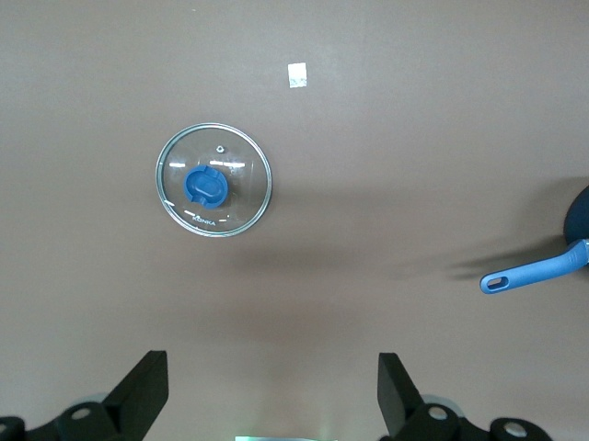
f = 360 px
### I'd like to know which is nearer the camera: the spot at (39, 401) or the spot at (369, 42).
the spot at (369, 42)

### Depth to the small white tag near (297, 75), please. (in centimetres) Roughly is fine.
~49cm

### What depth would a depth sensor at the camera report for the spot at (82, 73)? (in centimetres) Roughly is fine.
~50cm

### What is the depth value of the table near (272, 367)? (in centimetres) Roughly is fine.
~63cm

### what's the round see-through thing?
a glass lid

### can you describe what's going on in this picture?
a round glass lid with a blue knob lies on a plain greyish surface, with a small pale square above it. part of a dark blue piece of cookware with a lighter blue handle pokes in from the right. two black gripper fingers show at the bottom, along with a sliver of something pale and greenish at the edge.

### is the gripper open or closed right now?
it's open, with a wide gap between the fingers.

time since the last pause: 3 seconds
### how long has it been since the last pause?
it's been 3 seconds.

